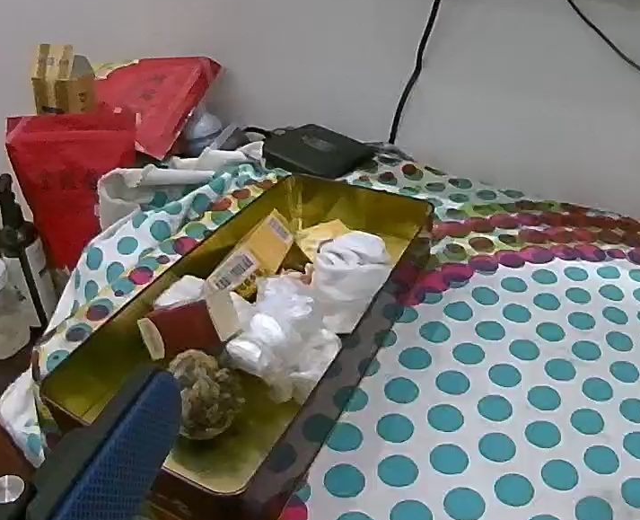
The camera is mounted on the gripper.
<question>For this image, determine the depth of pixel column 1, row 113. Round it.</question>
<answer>~127 centimeters</answer>
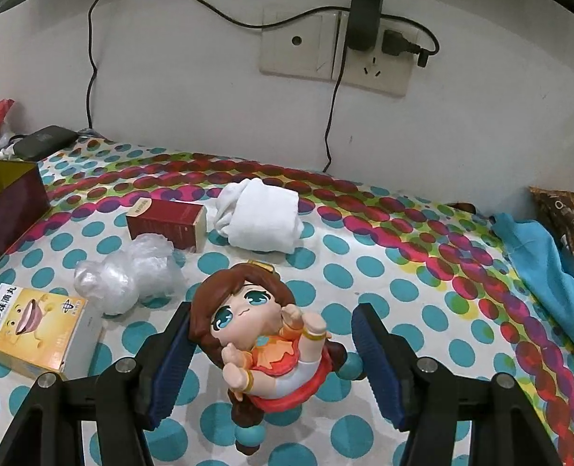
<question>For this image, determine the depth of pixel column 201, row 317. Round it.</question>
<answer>~10 centimeters</answer>
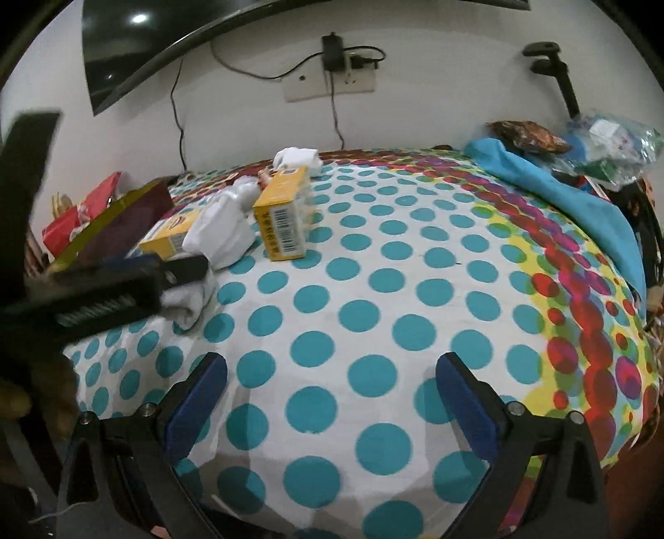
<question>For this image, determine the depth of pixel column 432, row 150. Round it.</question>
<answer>~40 centimeters</answer>
